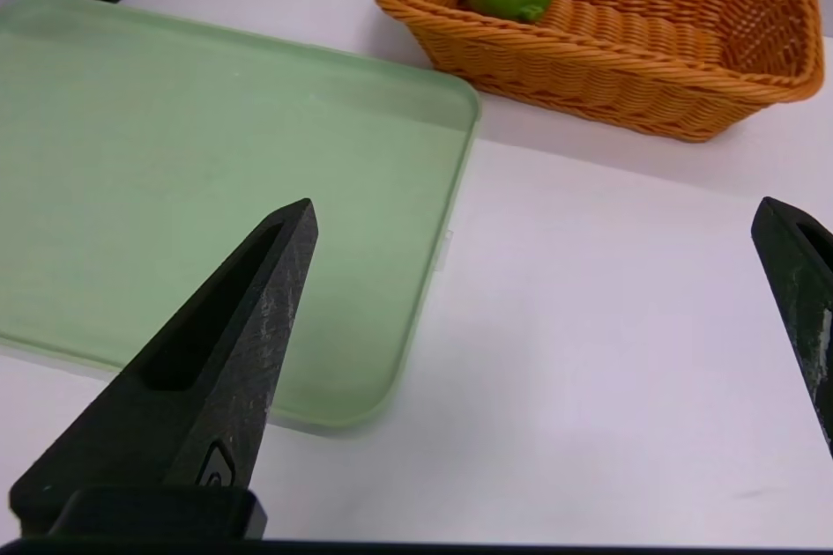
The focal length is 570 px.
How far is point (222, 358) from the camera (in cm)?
7.6
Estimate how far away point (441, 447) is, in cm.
30.4
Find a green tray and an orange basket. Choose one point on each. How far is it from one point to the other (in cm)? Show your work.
Green tray: at (128, 126), depth ≈ 39.9 cm
Orange basket: at (695, 23), depth ≈ 48.3 cm
Gap in the image plane ≈ 44.3 cm
Depth gap = 48.3 - 39.9 = 8.4 cm
Total distance = sqrt(gap in the image plane^2 + depth gap^2) = sqrt(44.3^2 + 8.4^2) = 45.1 cm
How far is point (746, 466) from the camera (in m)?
0.310
